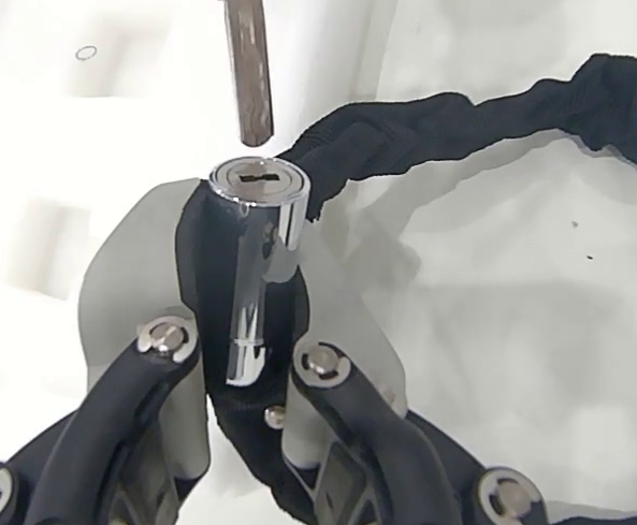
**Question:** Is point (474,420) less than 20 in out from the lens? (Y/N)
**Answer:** Y

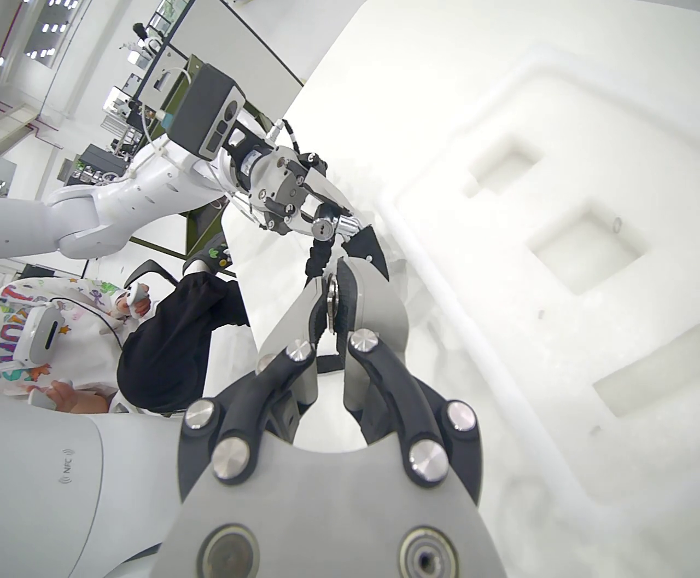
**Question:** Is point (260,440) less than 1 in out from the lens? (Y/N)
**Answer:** N

